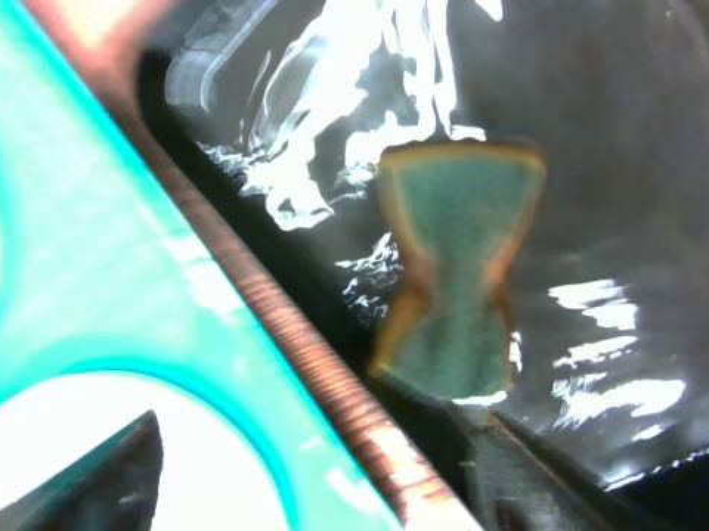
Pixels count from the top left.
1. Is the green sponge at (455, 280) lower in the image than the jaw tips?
No.
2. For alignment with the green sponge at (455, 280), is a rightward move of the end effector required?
Yes
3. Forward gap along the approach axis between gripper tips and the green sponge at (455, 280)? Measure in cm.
To be level with the green sponge at (455, 280), the gripper must still advance 10.5 centimeters.
